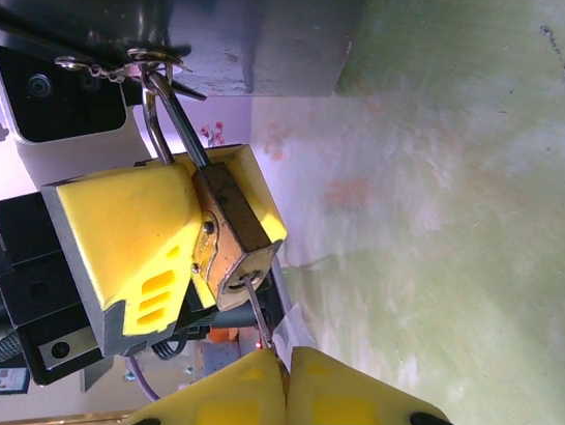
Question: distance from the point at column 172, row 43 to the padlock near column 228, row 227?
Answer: ~5.9 cm.

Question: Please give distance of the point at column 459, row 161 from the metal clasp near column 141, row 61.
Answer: ~9.5 cm.

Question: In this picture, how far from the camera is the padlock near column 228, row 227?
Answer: ~8.7 cm.

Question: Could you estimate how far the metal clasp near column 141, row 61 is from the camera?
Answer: ~11.5 cm.

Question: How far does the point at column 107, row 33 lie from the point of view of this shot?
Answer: ~9.7 cm.

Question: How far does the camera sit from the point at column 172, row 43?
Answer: ~11.1 cm.

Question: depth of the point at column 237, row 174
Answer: ~10.4 cm.

